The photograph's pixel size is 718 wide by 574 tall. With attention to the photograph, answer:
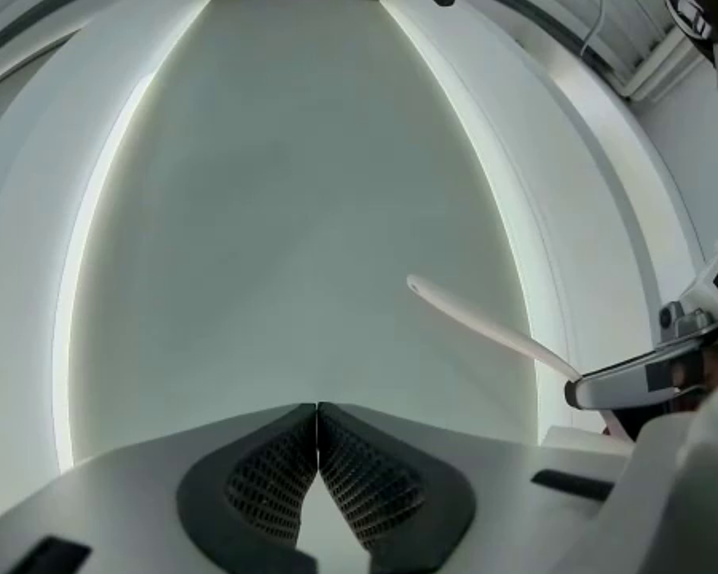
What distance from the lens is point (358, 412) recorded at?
0.30m

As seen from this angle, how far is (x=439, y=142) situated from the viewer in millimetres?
484

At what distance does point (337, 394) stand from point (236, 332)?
6.33 inches

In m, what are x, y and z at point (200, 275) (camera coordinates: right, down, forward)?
(-0.226, -0.018, 0.298)

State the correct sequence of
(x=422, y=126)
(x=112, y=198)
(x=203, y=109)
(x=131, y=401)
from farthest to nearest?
(x=422, y=126) > (x=203, y=109) > (x=112, y=198) > (x=131, y=401)

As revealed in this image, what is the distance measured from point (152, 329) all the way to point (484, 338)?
0.51 m

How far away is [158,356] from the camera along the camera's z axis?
256 millimetres

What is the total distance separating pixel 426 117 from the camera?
1.650 feet

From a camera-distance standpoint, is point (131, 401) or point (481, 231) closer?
point (131, 401)

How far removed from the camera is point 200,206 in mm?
322

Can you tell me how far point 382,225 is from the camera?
389mm

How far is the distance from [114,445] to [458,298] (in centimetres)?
58.3

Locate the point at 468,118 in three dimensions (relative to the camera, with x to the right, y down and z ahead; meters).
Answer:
(0.291, -0.423, 0.531)

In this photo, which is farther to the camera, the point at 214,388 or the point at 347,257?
the point at 347,257

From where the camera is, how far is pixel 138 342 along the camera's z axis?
0.25 metres

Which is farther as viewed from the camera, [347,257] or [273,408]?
[347,257]

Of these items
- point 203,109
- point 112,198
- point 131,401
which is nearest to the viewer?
point 131,401

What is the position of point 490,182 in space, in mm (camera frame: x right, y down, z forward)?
(294, -227, 490)

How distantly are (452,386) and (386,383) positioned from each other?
0.11 m

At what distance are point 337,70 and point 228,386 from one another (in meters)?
0.73

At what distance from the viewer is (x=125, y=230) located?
28.0 centimetres

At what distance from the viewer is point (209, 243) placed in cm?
31.3

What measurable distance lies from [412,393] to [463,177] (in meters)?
0.42
